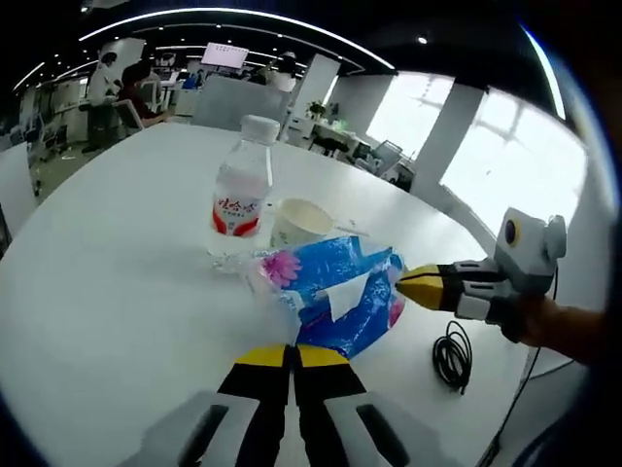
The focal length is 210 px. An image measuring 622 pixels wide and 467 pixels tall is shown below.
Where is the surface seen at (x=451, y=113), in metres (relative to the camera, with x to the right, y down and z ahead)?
(1.904, -1.714, 1.703)

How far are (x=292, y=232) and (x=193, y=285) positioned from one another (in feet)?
0.439

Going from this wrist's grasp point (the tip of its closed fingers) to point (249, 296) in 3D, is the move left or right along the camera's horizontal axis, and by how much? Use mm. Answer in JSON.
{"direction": "left", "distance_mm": 61}

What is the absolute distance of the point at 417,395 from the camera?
182 millimetres

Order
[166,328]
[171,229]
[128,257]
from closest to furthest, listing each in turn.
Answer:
[166,328] → [128,257] → [171,229]

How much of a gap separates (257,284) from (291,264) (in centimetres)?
2.7

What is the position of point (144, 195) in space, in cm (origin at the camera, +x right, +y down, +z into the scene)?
(-29.6, -9.6, 28.9)

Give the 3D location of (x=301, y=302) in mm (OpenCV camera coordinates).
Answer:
(-1, 32, 118)

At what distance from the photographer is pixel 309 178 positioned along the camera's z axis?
1.675 ft

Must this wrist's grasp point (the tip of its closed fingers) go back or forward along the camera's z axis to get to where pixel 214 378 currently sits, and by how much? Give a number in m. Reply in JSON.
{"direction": "forward", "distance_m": 0.027}

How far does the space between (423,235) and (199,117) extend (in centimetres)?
116.7

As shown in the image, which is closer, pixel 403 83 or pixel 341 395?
pixel 341 395

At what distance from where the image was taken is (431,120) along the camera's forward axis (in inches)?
81.95

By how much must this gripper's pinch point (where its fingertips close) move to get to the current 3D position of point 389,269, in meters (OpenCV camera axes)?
(0.076, -0.031, 0.042)

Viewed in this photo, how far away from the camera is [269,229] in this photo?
324 millimetres

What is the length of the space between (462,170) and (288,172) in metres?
2.334

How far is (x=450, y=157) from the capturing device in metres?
1.861

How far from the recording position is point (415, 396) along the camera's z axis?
0.594 ft

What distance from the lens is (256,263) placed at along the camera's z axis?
0.433ft

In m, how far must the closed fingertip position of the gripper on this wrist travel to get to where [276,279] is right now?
0.033

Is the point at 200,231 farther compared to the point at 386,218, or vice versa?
the point at 386,218

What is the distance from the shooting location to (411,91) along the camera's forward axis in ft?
7.564

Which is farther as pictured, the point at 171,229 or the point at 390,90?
the point at 390,90

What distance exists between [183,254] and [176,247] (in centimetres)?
1.7

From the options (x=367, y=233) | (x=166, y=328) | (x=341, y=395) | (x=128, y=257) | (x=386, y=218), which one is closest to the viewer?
(x=341, y=395)

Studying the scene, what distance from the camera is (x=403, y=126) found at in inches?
102.36

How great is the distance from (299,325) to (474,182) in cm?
248.2
